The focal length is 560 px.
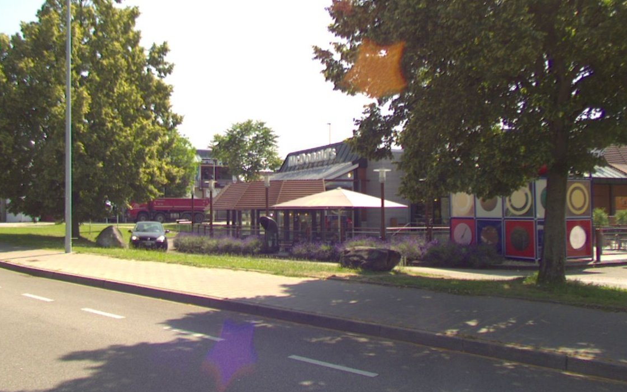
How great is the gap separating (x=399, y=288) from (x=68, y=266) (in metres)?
8.15

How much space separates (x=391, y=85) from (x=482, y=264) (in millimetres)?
9661

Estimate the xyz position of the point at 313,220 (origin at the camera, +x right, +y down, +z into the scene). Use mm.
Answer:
(-66, 1157, 28218)

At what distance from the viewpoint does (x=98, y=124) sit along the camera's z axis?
72.6ft

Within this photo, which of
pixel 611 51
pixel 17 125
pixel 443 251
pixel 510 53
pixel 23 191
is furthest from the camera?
pixel 23 191

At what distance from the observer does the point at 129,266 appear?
13.2 metres

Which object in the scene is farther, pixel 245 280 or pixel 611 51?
pixel 245 280

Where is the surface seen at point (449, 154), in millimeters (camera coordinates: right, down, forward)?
(2980, -911, 13000)

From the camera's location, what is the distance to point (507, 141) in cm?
1125

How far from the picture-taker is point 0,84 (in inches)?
728

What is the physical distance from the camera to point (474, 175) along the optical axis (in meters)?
10.5

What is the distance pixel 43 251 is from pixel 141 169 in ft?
15.3

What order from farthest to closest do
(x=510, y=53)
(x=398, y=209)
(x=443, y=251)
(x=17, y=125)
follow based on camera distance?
(x=398, y=209) → (x=17, y=125) → (x=443, y=251) → (x=510, y=53)

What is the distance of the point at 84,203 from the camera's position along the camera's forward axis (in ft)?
68.8

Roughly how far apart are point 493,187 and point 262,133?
3822 cm

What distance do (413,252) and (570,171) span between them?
867cm

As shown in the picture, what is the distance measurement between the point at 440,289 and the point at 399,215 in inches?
742

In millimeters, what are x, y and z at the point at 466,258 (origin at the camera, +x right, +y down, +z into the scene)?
(4540, 1820, 17601)

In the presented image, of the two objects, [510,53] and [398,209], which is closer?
[510,53]

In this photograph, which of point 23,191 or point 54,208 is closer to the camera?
point 54,208

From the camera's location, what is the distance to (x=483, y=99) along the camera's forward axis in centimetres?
934

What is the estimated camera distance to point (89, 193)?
22246 millimetres

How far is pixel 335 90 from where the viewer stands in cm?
1074
